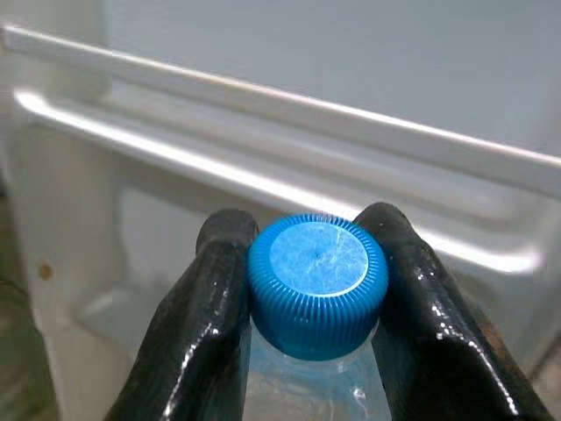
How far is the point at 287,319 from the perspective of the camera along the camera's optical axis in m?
0.067

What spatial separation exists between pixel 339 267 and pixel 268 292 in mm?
15

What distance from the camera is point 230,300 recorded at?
0.065 metres

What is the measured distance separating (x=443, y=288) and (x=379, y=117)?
0.348 feet

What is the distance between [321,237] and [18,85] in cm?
29.3

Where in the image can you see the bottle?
(310, 377)

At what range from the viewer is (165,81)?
20.1 centimetres

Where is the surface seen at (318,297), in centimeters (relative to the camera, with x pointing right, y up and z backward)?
(0.7, -1.7, -6.6)

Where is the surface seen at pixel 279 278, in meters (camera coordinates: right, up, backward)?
(0.000, -0.014, -0.069)

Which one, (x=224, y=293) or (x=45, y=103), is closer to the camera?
(x=224, y=293)

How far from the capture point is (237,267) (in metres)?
0.071

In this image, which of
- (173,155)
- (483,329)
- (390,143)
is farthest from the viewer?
(173,155)

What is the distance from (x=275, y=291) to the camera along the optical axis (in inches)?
2.67

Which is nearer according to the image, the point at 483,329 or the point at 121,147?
the point at 483,329

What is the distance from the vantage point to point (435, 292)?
0.208ft

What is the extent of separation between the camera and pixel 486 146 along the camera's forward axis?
0.460 feet

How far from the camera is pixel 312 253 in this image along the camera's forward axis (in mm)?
74

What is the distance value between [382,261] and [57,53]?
0.259 m
